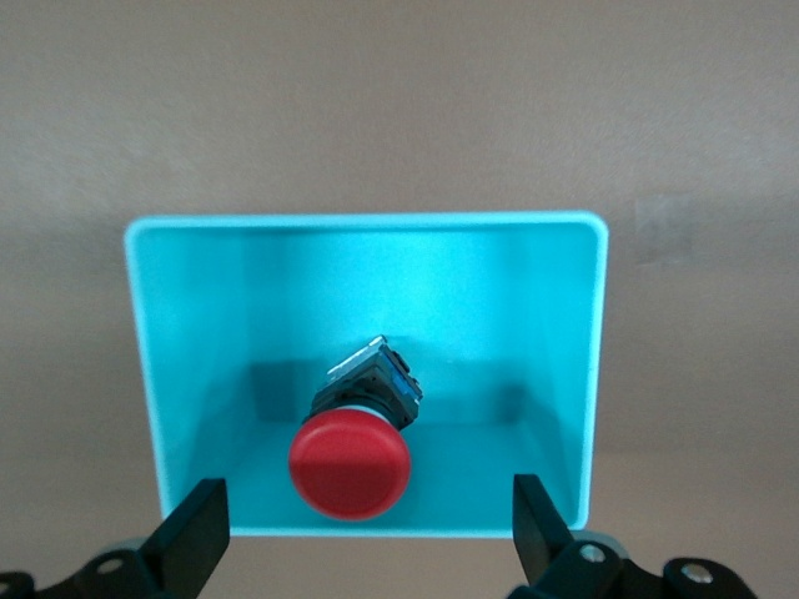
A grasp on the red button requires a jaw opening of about 3.7 cm.
